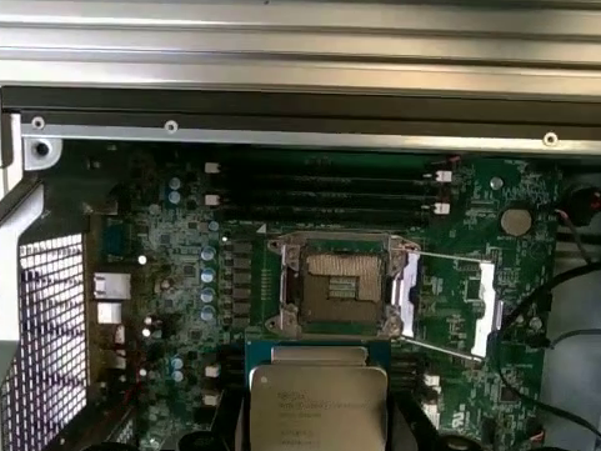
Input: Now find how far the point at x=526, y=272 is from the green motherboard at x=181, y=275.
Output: 9.3 inches.
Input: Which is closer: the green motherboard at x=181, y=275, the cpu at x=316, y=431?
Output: The cpu.
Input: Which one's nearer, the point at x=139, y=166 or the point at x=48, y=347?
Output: The point at x=48, y=347.
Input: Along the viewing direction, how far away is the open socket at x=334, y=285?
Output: 13.2 inches.
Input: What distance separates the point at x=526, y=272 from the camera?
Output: 13.4 inches.
